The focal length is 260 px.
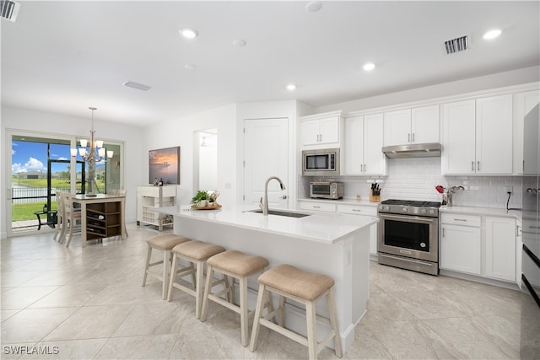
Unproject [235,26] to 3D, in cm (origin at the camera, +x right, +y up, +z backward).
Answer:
(-32, 145, -244)

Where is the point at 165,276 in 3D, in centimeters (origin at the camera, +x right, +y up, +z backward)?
(-109, -100, -270)

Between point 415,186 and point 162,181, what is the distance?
225 inches

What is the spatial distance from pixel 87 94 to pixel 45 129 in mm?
2335

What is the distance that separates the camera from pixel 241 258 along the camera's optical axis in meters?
2.18

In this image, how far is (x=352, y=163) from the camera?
438cm

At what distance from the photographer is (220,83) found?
3908 millimetres

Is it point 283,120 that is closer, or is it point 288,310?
point 288,310

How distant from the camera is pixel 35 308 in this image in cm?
250

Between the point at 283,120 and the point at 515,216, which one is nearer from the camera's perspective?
the point at 515,216

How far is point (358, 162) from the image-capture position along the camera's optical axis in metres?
4.32

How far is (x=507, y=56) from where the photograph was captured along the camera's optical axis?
300 cm

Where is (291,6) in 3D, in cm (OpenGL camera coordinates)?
(18, 144, -214)

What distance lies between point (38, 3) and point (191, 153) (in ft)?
13.1

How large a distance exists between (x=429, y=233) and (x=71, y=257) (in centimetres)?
530

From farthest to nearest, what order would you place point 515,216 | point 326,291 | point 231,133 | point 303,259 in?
1. point 231,133
2. point 515,216
3. point 303,259
4. point 326,291

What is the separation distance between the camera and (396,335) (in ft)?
6.91

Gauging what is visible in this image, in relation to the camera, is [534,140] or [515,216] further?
[515,216]

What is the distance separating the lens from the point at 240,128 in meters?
4.93

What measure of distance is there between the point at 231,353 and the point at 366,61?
10.9 feet

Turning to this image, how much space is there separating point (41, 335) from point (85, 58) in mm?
2895

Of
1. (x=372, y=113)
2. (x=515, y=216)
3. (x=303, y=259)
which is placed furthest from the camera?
(x=372, y=113)

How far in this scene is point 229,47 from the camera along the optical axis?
9.30 ft
